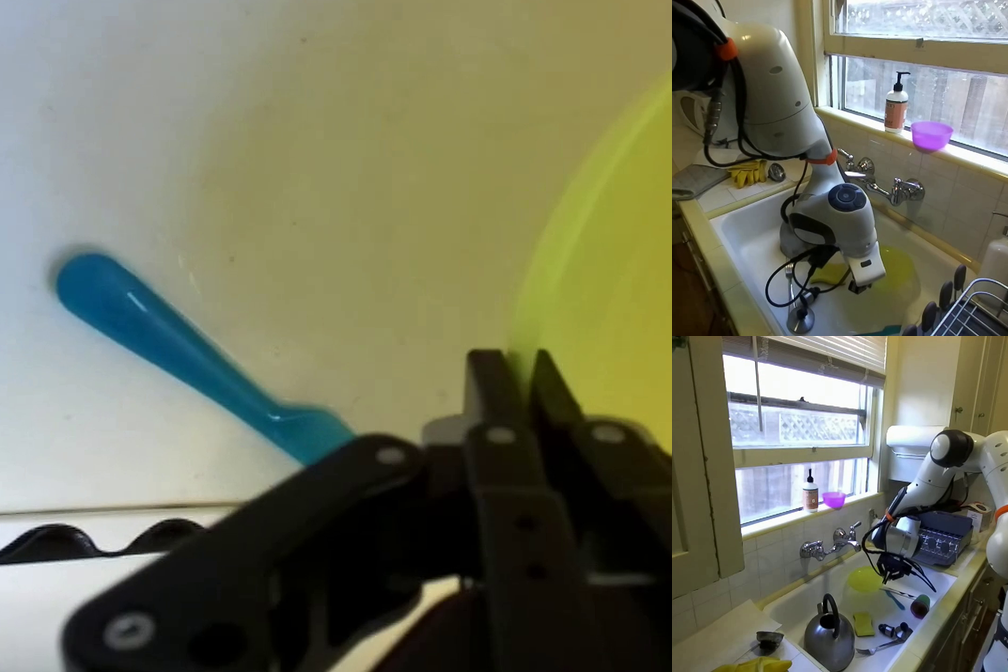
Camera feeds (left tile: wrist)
I'd like the distance from the camera to pixel (618, 13).
A. 54.9 centimetres
B. 26.6 centimetres
B. 26.6 centimetres

Could you estimate how far pixel (8, 394) is from the camera?
A. 26.9 centimetres
B. 38.4 centimetres
A. 26.9 centimetres

How far do you reckon pixel (26, 387) is from pixel (8, 394)?
0.6 centimetres

What depth does the camera see pixel (410, 266) at?
A. 15.9 centimetres
B. 28.7 centimetres
C. 51.9 centimetres
B. 28.7 centimetres

How far into the scene is pixel (528, 238), counting from the camera?
A. 46.9 centimetres
B. 29.4 centimetres
B. 29.4 centimetres

distance from camera to pixel (26, 387)?
A. 15.2 centimetres
B. 47.8 centimetres
C. 26.9 centimetres
D. 8.5 centimetres
C. 26.9 centimetres

how far away is pixel (528, 238) from pixel (410, 266)
A. 7.1 centimetres
B. 4.8 centimetres
B. 4.8 centimetres

How far away does pixel (144, 479) sit from the point where this was shot?
A. 78.6 centimetres
B. 48.1 centimetres
C. 29.4 centimetres
D. 128.4 centimetres
C. 29.4 centimetres

